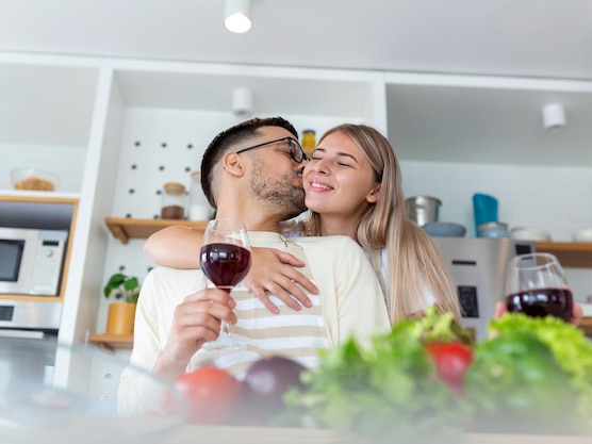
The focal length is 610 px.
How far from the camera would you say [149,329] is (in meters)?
1.37

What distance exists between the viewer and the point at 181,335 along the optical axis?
0.91m

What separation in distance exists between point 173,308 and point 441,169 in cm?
280

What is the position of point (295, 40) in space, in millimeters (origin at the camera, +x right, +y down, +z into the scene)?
(-3, -859, 2893)

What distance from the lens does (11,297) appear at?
8.65 feet

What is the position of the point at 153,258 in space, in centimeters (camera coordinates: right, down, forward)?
(-36, 9, 153)

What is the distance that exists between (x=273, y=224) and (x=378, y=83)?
1641 millimetres

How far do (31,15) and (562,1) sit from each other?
7.66 ft

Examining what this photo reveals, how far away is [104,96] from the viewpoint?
301 centimetres

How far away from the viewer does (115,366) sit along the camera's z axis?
0.54 meters

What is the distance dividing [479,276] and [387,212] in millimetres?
1390

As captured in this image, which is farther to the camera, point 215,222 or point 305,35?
point 305,35

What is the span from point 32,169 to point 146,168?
581mm

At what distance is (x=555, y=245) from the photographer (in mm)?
3201

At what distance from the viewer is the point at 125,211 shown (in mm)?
3193

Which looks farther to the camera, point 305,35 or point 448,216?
point 448,216

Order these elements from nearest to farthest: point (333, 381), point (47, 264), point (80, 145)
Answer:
1. point (333, 381)
2. point (47, 264)
3. point (80, 145)

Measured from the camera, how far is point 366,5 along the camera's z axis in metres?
2.64

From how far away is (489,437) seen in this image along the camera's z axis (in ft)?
1.45

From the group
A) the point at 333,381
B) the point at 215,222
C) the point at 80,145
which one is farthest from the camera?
the point at 80,145

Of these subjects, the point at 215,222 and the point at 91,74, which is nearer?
the point at 215,222

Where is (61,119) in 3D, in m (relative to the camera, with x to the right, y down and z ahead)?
(-1.33, -0.58, 3.41)

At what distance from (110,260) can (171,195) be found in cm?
46
